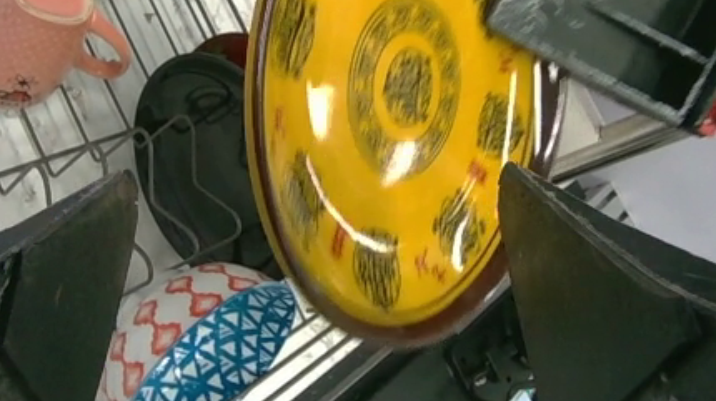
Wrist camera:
[request] Does the rack near (22, 160) come before or after the image centre in a right-to-left scan?
[reply] After.
[request] To spot the rack near (22, 160) near the end of an edge-to-edge sweep of the photo, should the sweep begin at the left or right edge?
[reply] Right.
